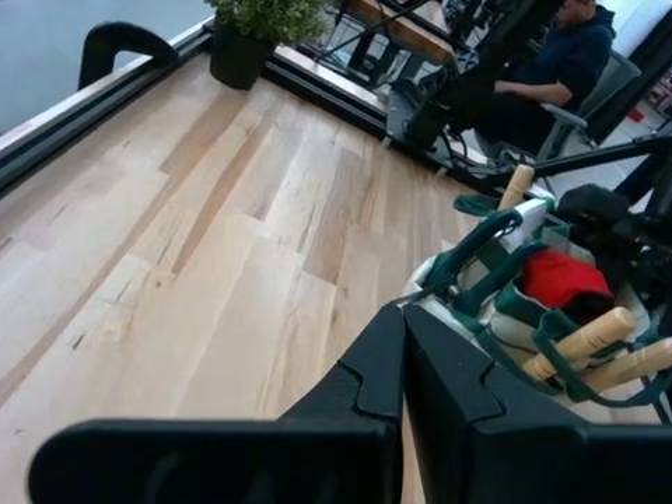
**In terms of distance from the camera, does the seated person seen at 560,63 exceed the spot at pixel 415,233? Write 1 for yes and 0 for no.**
1

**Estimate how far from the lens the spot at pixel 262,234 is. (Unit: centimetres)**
about 46.4 cm

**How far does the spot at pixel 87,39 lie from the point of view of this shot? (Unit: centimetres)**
about 53.4 cm

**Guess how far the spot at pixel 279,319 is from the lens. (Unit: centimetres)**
about 39.4 cm

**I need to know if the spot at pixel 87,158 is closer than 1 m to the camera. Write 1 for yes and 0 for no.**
1

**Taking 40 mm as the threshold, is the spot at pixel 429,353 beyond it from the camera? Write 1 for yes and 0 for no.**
1

